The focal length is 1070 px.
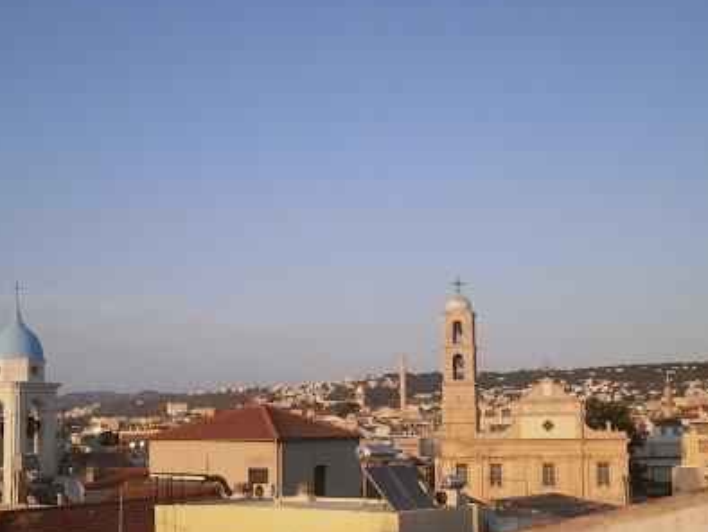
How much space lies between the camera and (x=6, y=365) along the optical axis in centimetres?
3852

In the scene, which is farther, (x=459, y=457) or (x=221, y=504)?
(x=459, y=457)

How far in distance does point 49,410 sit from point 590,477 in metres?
28.5

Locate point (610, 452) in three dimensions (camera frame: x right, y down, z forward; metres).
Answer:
(13.18, 9.58, 54.34)

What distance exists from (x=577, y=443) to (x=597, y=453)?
3.72 feet

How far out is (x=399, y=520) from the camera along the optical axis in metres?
17.0

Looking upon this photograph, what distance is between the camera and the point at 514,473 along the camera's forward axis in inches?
2223

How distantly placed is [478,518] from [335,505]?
10.2 ft

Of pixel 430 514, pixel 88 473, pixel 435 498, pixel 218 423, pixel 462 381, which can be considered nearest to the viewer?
pixel 430 514

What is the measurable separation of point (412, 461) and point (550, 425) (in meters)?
35.0

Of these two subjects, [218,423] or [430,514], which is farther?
[218,423]

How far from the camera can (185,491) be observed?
28.0 meters

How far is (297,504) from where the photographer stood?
804 inches

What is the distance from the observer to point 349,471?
33.1 metres

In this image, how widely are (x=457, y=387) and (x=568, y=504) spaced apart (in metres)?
35.8

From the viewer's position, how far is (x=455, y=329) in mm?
64416

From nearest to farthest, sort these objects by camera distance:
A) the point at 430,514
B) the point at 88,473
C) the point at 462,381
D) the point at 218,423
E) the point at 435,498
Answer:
the point at 430,514 < the point at 435,498 < the point at 218,423 < the point at 88,473 < the point at 462,381

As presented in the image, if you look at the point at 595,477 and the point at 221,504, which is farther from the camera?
the point at 595,477

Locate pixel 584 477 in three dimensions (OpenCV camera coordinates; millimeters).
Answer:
(11955, 10936, 54614)

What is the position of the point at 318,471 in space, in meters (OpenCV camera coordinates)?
(-1.06, 6.22, 31.90)

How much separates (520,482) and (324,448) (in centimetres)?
2665

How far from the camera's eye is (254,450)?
31.0m

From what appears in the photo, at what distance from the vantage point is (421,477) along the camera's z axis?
23924mm
